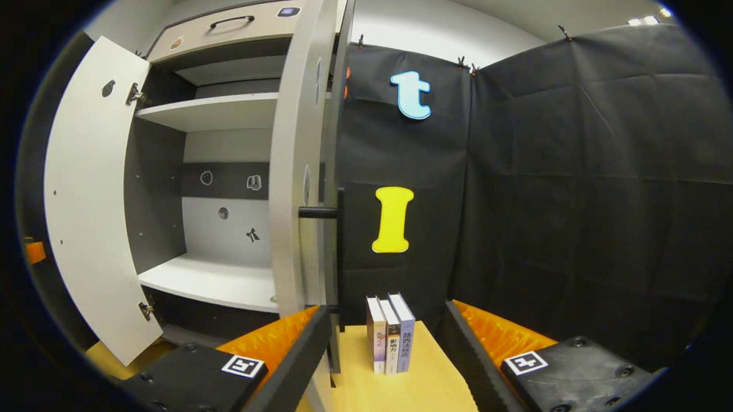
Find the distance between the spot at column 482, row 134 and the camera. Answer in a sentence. The camera sees the spot at column 482, row 134 at a depth of 98.9 cm.
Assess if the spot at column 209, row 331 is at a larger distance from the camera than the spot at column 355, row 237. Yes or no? No
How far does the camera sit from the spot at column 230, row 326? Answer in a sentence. From the lens, the spot at column 230, row 326 is about 55.3 cm away.
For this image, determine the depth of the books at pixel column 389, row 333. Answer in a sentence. Judging by eye, the books at pixel column 389, row 333 are 54.2 cm from the camera.
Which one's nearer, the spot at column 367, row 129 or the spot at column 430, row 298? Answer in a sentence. Depth-wise, of the spot at column 367, row 129 and the spot at column 430, row 298, the nearer is the spot at column 367, row 129.
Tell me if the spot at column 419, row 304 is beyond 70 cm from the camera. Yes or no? Yes
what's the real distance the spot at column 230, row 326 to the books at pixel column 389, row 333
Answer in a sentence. As the crow flies, the spot at column 230, row 326 to the books at pixel column 389, row 333 is 45.5 cm.
